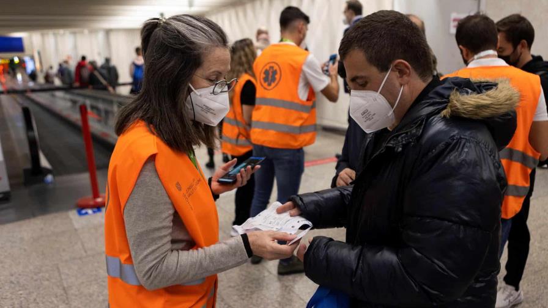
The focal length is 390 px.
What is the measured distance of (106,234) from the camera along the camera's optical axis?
122 cm

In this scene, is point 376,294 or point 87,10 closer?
point 376,294

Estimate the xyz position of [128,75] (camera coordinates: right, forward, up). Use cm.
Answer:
(-804, 2161, 435)

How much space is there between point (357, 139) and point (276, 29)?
7.79 metres

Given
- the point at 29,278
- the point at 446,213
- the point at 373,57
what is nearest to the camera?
the point at 446,213

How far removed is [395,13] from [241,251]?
82 cm

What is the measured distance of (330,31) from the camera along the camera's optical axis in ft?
25.3

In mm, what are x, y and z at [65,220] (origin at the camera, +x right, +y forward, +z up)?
(-2122, 3967, -680)

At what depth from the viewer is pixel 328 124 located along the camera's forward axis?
27.3 feet

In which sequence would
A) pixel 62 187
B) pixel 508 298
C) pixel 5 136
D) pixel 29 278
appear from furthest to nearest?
pixel 5 136 > pixel 62 187 > pixel 29 278 > pixel 508 298

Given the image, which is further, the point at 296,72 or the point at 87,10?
the point at 87,10

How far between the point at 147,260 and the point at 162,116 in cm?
42

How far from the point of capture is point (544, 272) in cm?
283

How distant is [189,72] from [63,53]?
2679cm

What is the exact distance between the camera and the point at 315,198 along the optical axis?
4.71ft

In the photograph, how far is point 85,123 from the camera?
174 inches

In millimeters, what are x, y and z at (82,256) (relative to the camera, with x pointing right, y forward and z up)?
(-1579, 3215, -849)

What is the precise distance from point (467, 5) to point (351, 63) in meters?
5.76

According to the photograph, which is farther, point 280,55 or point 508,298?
point 280,55

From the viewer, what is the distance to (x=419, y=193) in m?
0.92

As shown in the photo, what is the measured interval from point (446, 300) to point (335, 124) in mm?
7314

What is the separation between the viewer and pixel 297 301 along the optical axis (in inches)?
102

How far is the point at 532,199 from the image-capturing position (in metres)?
4.13
